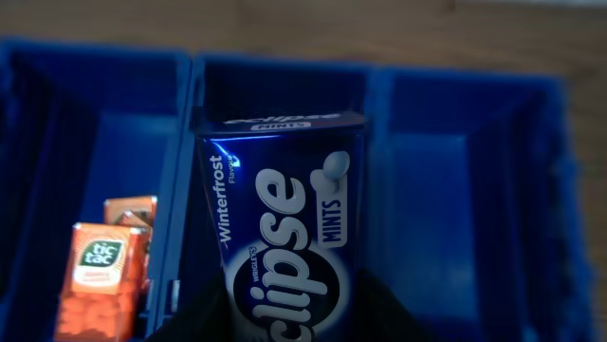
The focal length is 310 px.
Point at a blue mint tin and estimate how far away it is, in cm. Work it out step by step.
Position in the image: (285, 191)
Opposite edges: (216, 228), (358, 226)
Apparent size = sqrt((358 - 216)^2 + (228 - 226)^2) = 142 px
Actual size ≈ 3.2 cm
Distance from the camera = focal length * actual size / apparent size = 310 * 3.2 / 142 = 7.0 cm
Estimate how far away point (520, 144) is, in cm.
18.5
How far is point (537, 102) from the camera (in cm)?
17.5
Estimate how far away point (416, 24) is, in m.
0.28
